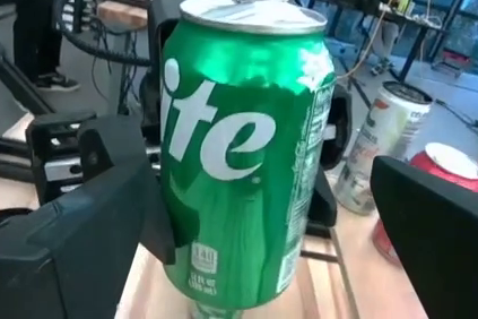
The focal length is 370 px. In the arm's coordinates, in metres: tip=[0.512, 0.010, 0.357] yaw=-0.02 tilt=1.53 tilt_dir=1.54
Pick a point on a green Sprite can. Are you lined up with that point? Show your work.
Green Sprite can: at (249, 71)
Where the gripper would land if it went straight down: (233, 289)
Gap right in the image ≈ -0.013 m (measured parallel to the ground, though from here the point appears right of the landing spot)
Gap up in the image ≈ 0.012 m
Image right, in the arm's axes = (cos(yaw), sin(yaw)) = (cos(-0.02), sin(-0.02)) = (1.000, -0.020)
Image up, in the arm's axes = (-sin(yaw), cos(yaw)) = (0.020, 1.000)
Move = gap right × image right + gap up × image up = -0.013 × (1.000, -0.020) + 0.012 × (0.020, 1.000) = (-0.013, 0.012) m
Target = tip + move = (0.512, 0.010) + (-0.013, 0.012) = (0.499, 0.022) m
Distance to move = √((-0.013)² + 0.012²) = 0.018 m
Lined up (within 0.02 m)? 0.018 < 0.02, so yes
